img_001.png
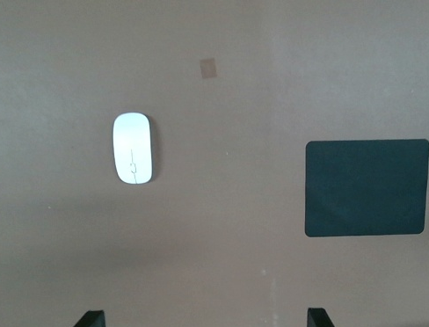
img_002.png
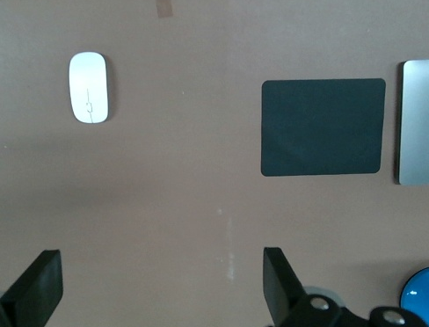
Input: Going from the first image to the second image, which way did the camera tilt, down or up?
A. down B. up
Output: A
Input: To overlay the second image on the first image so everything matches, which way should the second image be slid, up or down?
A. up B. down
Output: B
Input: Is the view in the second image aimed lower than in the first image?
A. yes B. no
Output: A
